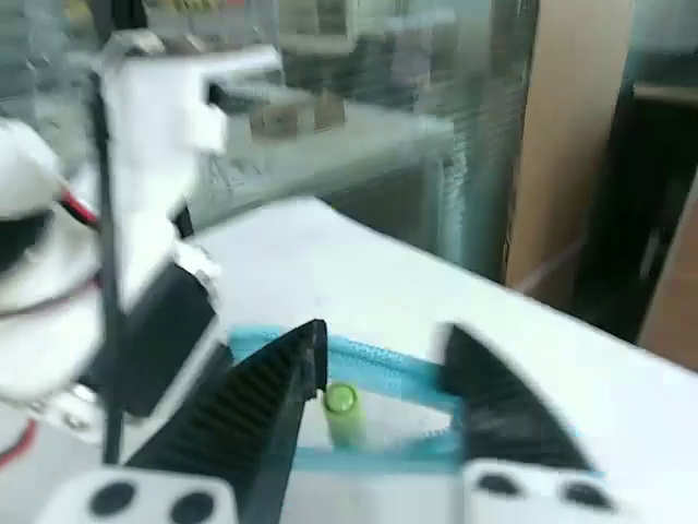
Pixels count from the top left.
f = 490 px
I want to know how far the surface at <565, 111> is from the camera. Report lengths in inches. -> Approximately 49.4 inches
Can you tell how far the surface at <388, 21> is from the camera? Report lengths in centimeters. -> Approximately 82.2 centimeters
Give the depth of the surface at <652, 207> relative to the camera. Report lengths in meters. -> Approximately 1.807 meters
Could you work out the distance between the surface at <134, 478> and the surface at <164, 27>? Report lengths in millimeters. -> Approximately 634 millimeters
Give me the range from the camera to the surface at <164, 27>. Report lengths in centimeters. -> Approximately 58.9 centimeters
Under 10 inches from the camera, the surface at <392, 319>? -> No
